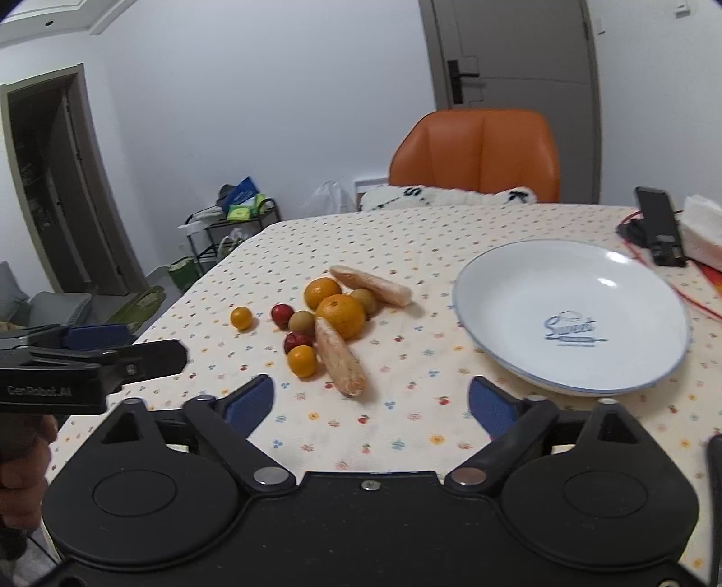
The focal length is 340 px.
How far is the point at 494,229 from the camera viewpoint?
45.3cm

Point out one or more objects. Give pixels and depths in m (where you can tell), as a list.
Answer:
- tissue pack (702, 230)
- empty white plate (571, 312): 0.264 m

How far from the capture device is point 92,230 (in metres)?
2.09

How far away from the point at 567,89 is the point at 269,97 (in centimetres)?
162.0

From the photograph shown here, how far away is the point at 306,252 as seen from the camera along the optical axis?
48.7 cm

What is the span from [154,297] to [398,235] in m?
2.44

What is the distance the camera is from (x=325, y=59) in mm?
1445

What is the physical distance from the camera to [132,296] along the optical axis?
7.685 feet

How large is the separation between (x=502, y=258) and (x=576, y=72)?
167.4 cm

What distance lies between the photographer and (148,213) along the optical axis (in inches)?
87.40

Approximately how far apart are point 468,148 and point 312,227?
20.30 inches

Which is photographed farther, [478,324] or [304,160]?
[304,160]

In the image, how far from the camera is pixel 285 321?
32.1 cm

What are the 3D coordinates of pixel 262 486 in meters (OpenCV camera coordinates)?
(-0.020, 0.034, 0.052)

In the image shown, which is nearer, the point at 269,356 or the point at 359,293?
the point at 269,356

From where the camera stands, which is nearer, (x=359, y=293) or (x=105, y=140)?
(x=359, y=293)

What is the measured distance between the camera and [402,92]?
4.879 ft

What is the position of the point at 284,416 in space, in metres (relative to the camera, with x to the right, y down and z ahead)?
(-0.064, 0.087, 0.233)
